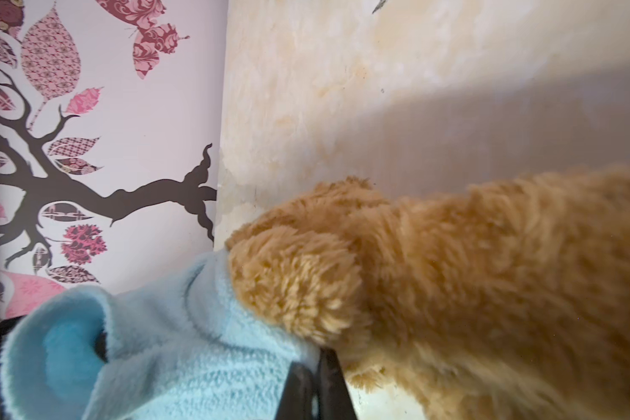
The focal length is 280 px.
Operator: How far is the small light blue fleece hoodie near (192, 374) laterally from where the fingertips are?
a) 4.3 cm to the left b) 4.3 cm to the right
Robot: a) 4.3 cm to the left
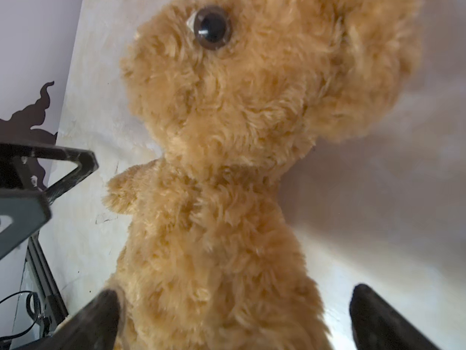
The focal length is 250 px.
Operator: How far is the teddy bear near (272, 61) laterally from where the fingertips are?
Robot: 1.7 cm to the right
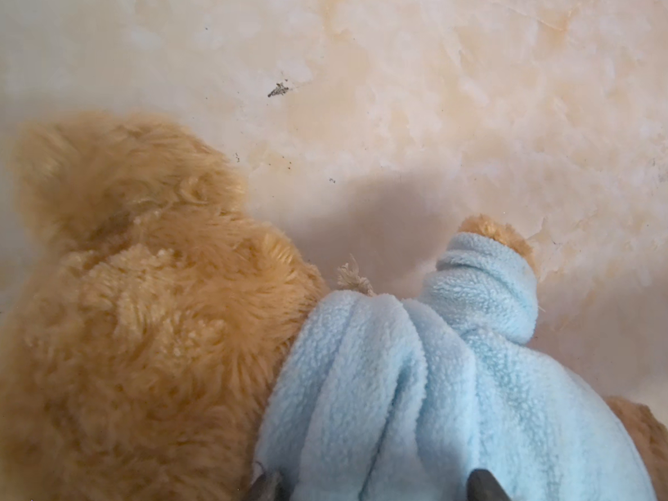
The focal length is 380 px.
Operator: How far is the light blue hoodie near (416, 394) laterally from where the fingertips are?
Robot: 1.3 cm to the right
